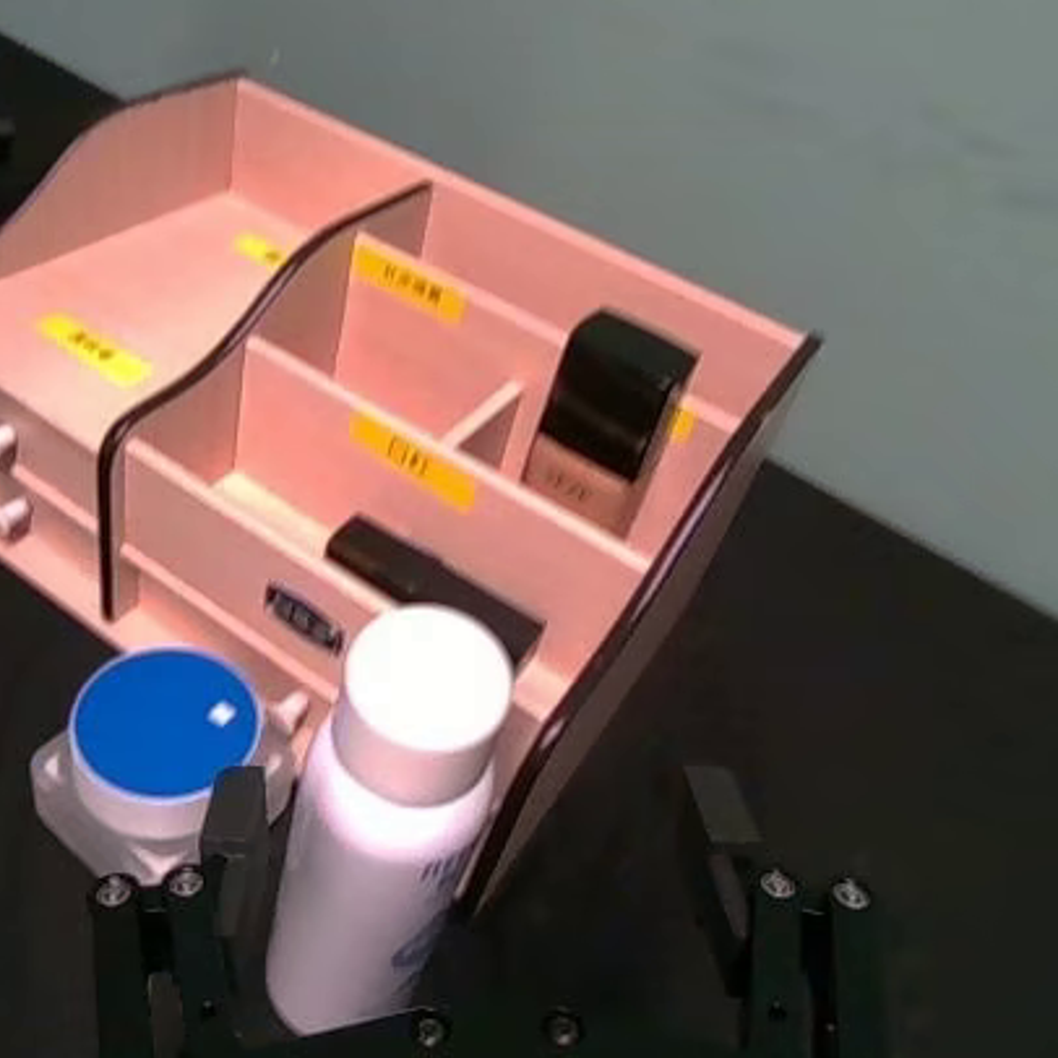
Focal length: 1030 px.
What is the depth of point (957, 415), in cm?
49.5
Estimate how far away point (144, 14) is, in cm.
70.6
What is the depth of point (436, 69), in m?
0.585
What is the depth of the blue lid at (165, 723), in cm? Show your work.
Actual size ≈ 5.0 cm
Endpoints: (77, 741), (253, 706)
Apparent size = sqrt((253 - 77)^2 + (741 - 706)^2) = 179 px
Depth = focal length * actual size / apparent size = 1030 * 5.0 / 179 = 28.8 cm
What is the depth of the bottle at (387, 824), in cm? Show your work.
Actual size ≈ 3.9 cm
Endpoints: (298, 798), (470, 850)
Apparent size = sqrt((470 - 298)^2 + (850 - 798)^2) = 180 px
Depth = focal length * actual size / apparent size = 1030 * 3.9 / 180 = 22.3 cm
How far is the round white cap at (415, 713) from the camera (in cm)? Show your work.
Actual size ≈ 4.0 cm
Endpoints: (386, 795), (453, 611)
Apparent size = sqrt((453 - 386)^2 + (795 - 611)^2) = 196 px
Depth = focal length * actual size / apparent size = 1030 * 4.0 / 196 = 21.0 cm
